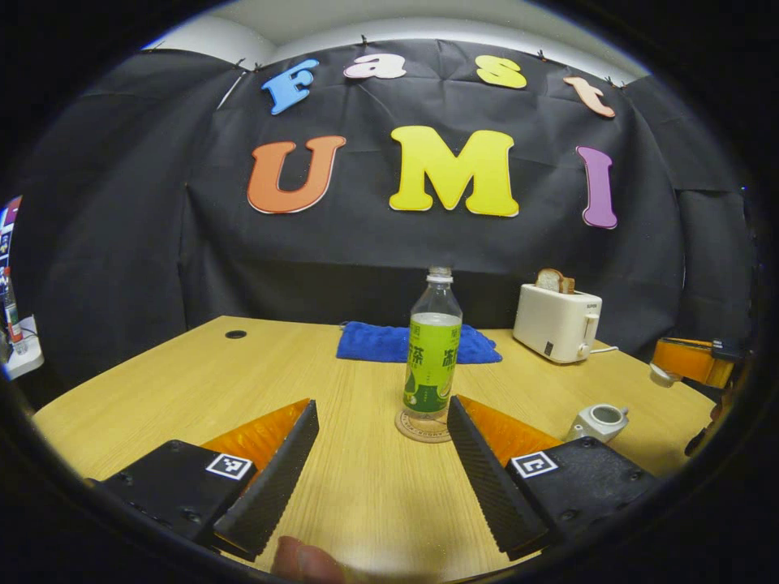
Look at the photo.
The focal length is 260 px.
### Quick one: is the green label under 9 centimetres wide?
Yes.

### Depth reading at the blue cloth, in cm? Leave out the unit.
51.3

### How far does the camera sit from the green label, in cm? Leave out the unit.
25.3

